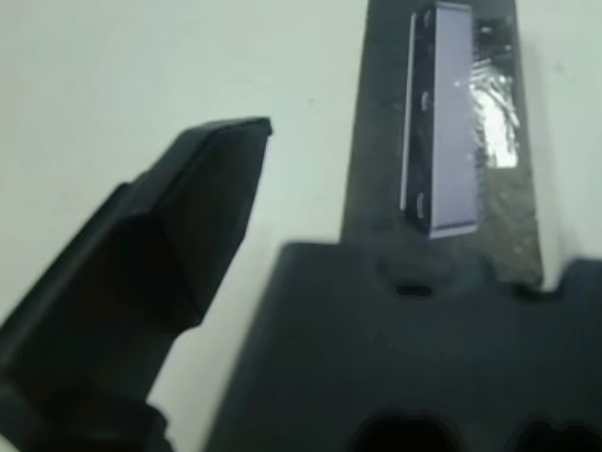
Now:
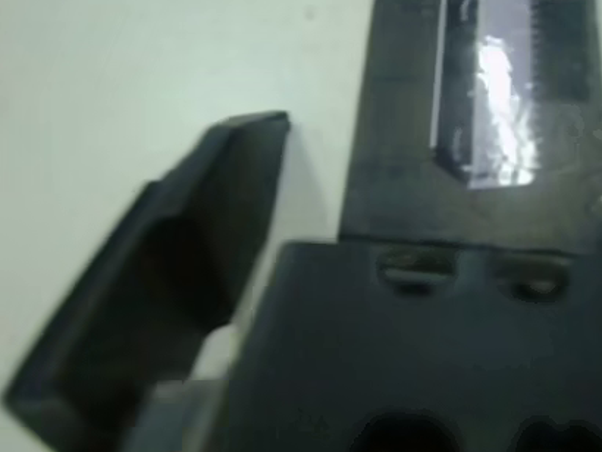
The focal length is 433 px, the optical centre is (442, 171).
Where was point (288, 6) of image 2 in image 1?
[298, 111]
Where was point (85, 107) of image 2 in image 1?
hidden
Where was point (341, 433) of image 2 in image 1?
on the gripper
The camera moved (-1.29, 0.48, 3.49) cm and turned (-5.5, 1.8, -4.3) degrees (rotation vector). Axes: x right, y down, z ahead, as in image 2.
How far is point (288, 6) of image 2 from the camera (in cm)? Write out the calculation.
In image 1: (298, 111)
Lens distortion: small
Without the rotation = (298, 111) rotated by (5.5, -1.8, 4.3) degrees = (286, 55)
Disparity in y = 55 - 6 = 49 px
Pixels from centre = 55 - 171 = -116 px
Depth = (focal length · move down - pixels from centre · move ahead) / disparity = (433 · 0.48 - (-116) · 3.49) / 49 = (207.84 - (-404.84)) / 49 = 612.68 / 49 = 12.5 cm
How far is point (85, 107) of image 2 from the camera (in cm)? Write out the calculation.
In image 1: hidden, so can't triangulate
Estimated depth ≈ 11.4 cm
